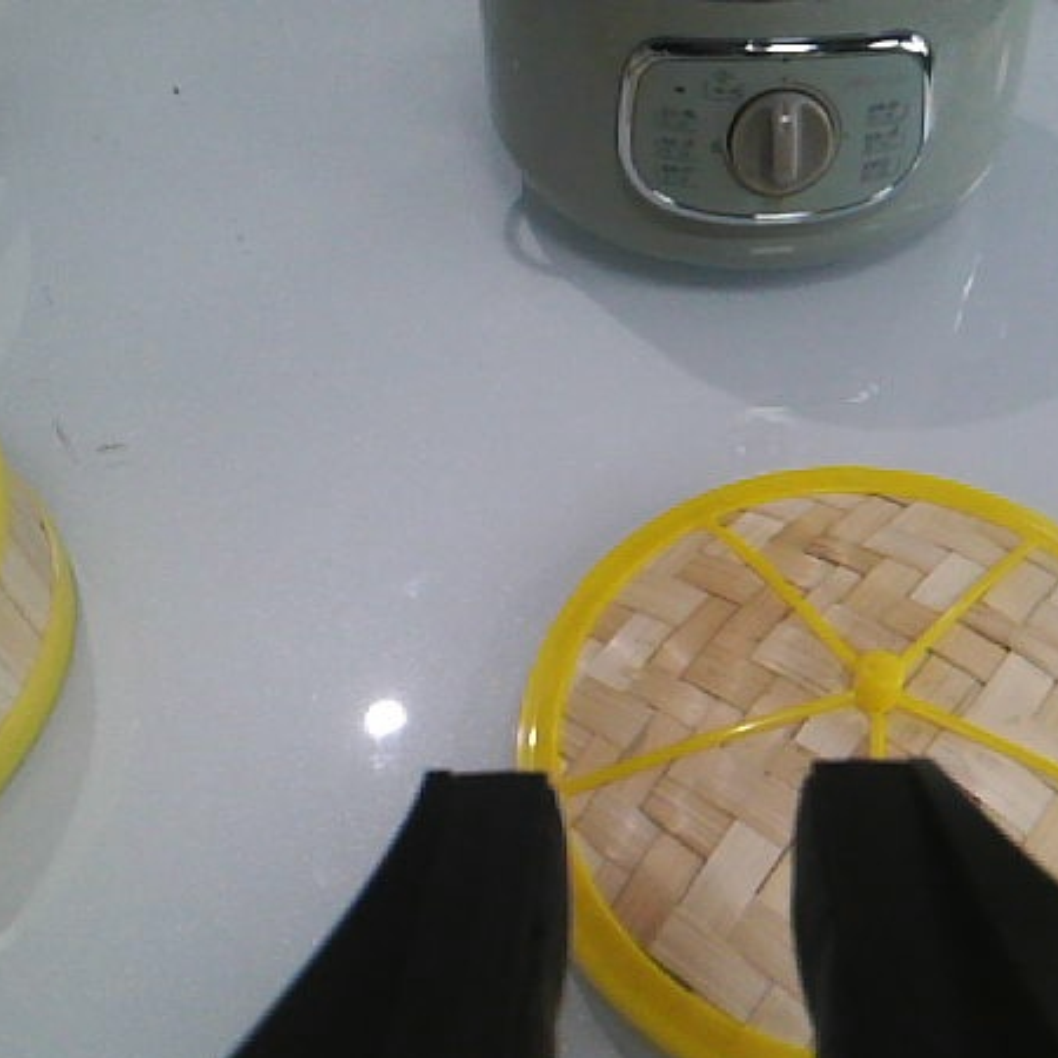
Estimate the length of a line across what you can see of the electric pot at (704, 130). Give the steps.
Physical size ~ 21.9 cm
Edges: (499, 134), (1002, 134)
Apparent size = 1002 - 499 = 503 px
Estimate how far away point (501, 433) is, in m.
0.466
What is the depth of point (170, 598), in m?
0.416
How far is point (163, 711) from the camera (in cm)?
38.7
